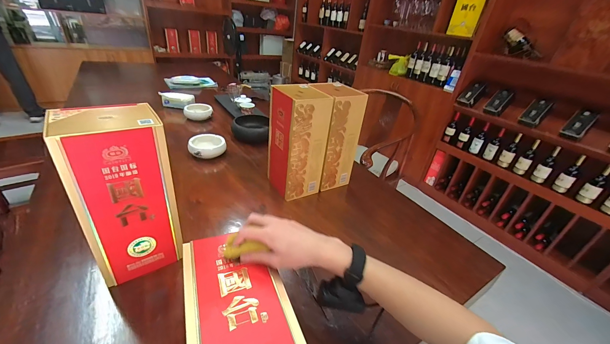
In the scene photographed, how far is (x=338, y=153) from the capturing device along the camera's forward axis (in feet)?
2.56

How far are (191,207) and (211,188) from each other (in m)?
0.10

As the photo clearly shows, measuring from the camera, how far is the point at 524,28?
189.3cm

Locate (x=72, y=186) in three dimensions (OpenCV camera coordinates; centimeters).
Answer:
(-33.8, 2.1, 37.5)

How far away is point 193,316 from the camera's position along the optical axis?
13.64 inches

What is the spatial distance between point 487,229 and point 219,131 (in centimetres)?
241.7

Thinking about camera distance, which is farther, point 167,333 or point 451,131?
point 451,131

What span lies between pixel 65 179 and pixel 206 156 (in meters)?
0.55

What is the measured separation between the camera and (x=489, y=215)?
2262mm

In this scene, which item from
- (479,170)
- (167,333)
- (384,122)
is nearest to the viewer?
(167,333)

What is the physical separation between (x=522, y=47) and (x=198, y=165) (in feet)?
7.43

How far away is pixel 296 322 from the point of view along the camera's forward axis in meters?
0.35

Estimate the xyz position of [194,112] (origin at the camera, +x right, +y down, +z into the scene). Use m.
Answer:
(-0.524, -0.282, 1.218)

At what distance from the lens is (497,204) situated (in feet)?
7.34

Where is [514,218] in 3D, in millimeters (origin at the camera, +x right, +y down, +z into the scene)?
(1796, 396, 2205)

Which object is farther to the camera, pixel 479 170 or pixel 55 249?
pixel 479 170

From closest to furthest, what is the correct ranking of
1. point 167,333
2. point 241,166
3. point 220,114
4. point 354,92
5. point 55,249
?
1. point 167,333
2. point 55,249
3. point 354,92
4. point 241,166
5. point 220,114

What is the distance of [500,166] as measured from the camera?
2149mm

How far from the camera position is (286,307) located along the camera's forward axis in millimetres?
370

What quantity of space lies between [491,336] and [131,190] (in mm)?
567

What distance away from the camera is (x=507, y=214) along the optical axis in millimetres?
2199

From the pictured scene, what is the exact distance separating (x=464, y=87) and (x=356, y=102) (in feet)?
5.93
